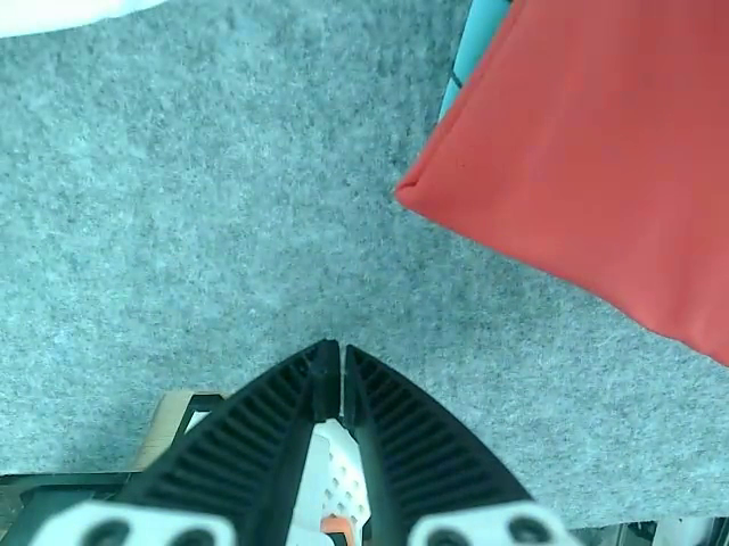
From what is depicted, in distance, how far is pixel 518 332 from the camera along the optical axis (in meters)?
0.223

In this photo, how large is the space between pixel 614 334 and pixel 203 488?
0.192 m

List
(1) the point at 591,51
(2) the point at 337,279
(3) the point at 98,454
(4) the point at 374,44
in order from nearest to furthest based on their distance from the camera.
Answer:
1. (1) the point at 591,51
2. (4) the point at 374,44
3. (2) the point at 337,279
4. (3) the point at 98,454

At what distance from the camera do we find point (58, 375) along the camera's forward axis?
244 mm

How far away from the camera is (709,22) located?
14.1 cm

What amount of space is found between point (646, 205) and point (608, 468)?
0.160 m

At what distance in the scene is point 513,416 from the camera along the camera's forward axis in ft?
0.797

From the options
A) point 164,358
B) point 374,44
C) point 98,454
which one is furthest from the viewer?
point 98,454

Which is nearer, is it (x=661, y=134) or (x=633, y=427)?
(x=661, y=134)

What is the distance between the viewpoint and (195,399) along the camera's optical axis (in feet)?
0.811

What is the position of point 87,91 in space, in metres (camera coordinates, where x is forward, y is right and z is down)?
(0.184, -0.103, -0.065)

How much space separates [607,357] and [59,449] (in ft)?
0.901

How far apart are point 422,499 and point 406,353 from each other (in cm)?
14.8

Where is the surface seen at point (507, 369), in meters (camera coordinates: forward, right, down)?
(0.231, 0.059, 0.043)

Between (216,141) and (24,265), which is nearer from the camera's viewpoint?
(216,141)

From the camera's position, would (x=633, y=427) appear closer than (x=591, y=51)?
No

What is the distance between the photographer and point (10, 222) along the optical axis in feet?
0.684

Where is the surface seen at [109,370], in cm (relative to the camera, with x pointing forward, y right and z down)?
(24.1, -12.5, 4.5)

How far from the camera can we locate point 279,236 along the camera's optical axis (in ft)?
0.678

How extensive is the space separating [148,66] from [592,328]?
202mm

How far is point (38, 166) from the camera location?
19.8 centimetres

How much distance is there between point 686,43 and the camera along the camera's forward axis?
14.1 cm

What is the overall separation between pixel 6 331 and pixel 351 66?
19.5 centimetres
